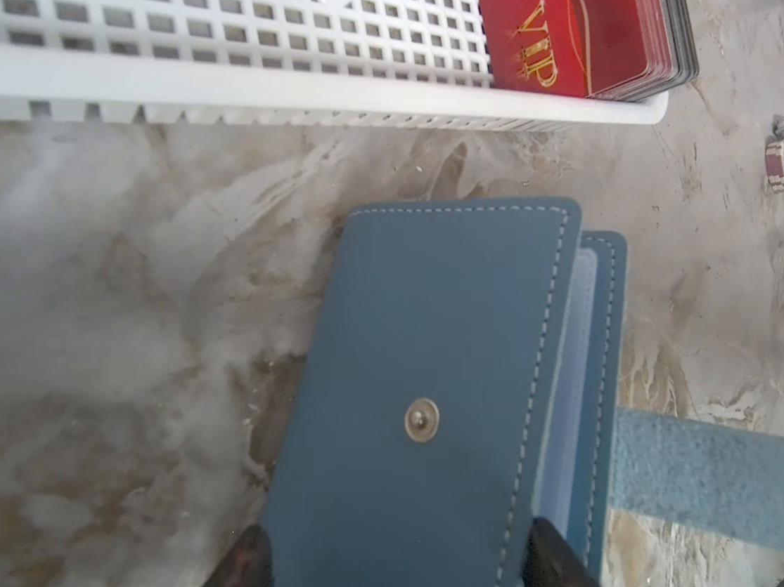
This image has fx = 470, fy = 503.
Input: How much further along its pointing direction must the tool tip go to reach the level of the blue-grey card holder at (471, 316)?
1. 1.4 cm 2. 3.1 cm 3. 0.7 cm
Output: 2
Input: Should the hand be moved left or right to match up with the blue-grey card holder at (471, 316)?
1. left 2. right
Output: 2
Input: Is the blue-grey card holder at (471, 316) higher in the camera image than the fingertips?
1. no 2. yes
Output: 2
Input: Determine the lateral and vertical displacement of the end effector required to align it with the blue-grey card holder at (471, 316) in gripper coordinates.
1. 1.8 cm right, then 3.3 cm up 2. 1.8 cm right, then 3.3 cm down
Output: 1
